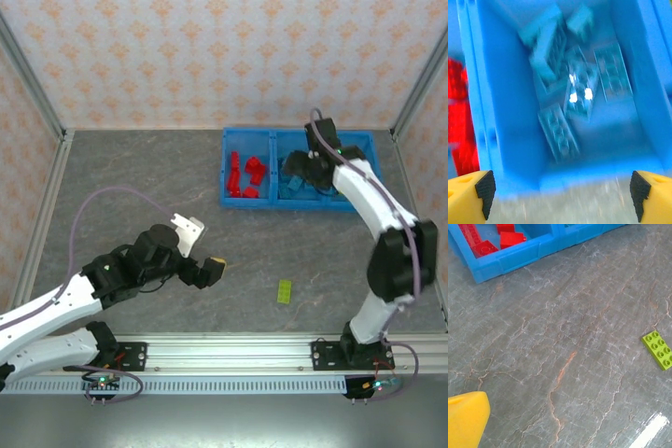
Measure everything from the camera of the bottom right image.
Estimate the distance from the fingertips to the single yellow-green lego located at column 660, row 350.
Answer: 26.4cm
